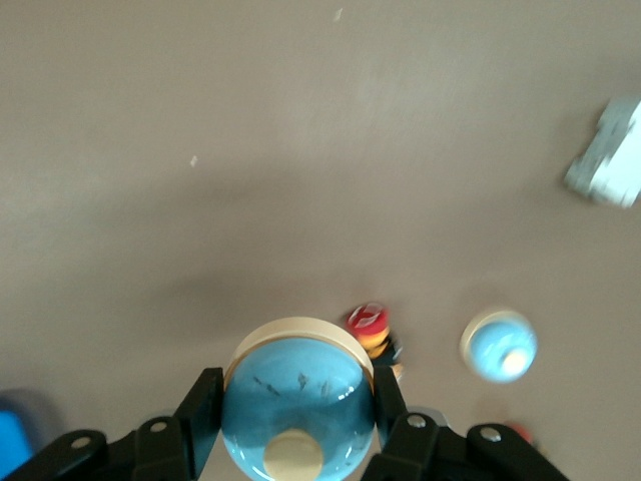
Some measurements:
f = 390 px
From where this photo was taken, how far away is point [76, 402]? In inches, please. -> Approx. 15.0 in.
Range to the blue bell at [297, 402]? In inches, please. -> Approx. 5.1 in.
Depth reading at point [125, 221]? In inches, please. -> Approx. 13.4 in.
I want to know how far point [620, 50] is from the camera. In inches, please. -> Approx. 12.7 in.
Point [87, 204] is how far from the camera? In inches, please. -> Approx. 13.3 in.
